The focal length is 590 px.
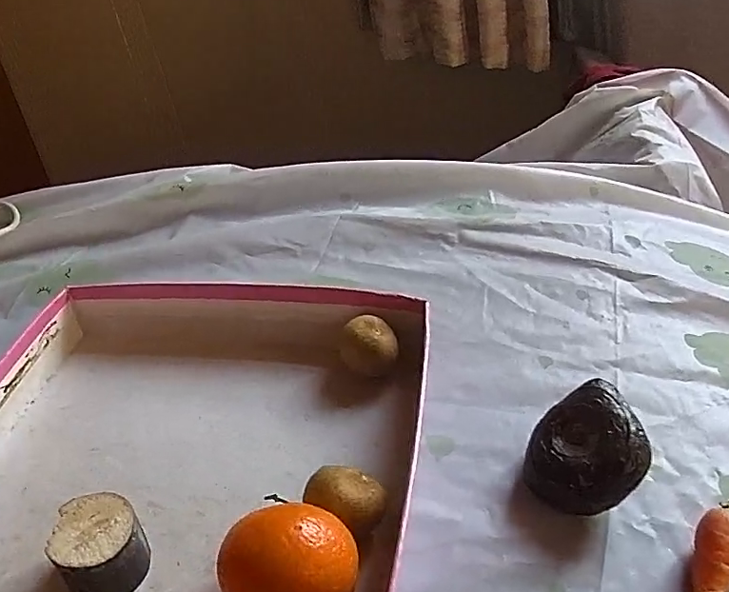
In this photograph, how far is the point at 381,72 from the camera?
1.180 metres

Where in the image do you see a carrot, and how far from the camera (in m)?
(716, 576), 0.157 m

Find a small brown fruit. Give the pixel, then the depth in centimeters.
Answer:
(346, 497), 17.4 centimeters

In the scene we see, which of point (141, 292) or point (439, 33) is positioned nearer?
point (141, 292)

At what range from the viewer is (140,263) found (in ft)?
1.139

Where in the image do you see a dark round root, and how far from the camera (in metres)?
[585,458], 0.190 metres

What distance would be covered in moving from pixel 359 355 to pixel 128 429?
10.4 centimetres

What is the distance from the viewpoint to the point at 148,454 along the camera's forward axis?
219 mm

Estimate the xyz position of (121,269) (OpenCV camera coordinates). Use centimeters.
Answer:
(-14.8, -2.1, 34.2)

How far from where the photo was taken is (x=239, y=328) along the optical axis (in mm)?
272

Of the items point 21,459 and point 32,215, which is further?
point 32,215

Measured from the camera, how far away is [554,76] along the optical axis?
40.11 inches

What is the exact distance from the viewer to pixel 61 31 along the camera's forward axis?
51.54 inches

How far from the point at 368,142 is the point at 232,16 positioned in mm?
414

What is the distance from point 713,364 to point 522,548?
6.22 inches

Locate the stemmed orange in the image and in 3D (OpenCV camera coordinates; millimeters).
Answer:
(290, 562), at (-18, 71, 143)

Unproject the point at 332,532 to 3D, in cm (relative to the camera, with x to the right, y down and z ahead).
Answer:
(-0.8, 6.5, 15.2)

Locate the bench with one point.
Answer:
[607, 332]

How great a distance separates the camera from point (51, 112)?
1469 mm

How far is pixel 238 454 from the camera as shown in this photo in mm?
219

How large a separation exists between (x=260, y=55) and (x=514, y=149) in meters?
0.756

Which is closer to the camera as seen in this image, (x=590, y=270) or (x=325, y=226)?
(x=590, y=270)

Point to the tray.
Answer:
(403, 484)
